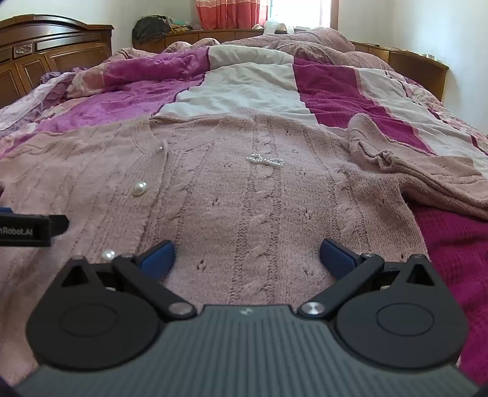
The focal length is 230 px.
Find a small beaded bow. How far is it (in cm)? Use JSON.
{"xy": [264, 160], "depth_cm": 21.5}
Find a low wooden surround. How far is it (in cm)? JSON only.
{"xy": [412, 64], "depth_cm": 147.4}
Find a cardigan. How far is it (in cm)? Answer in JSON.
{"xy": [244, 198], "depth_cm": 17.1}
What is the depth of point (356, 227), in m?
0.14
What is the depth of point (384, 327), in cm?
4.2
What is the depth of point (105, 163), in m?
0.23
